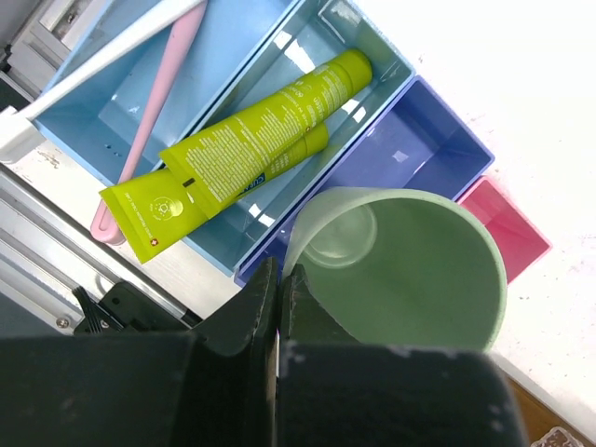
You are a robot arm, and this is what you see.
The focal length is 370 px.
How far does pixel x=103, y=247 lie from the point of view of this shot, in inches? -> I'd estimate 11.9 inches.
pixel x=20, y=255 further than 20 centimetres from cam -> Yes
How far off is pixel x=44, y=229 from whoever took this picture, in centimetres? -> 29.6 centimetres or so.
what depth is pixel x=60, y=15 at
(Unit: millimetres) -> About 268 millimetres.
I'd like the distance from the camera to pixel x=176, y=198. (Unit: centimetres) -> About 21.0 centimetres.
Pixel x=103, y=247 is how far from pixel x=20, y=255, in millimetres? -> Estimated: 70 millimetres.
